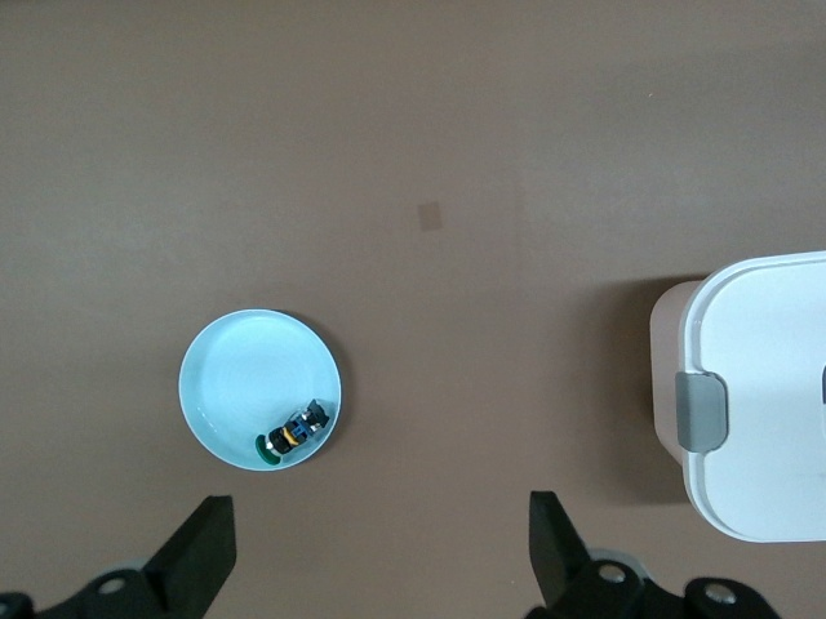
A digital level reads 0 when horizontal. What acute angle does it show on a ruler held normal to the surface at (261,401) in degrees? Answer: 89
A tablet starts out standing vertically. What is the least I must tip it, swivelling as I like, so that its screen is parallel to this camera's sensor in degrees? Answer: 84
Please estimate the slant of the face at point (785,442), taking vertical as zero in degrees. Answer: 88
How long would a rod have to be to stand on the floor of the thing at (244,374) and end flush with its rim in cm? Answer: 1.6
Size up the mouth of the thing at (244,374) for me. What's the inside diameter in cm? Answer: 17.6
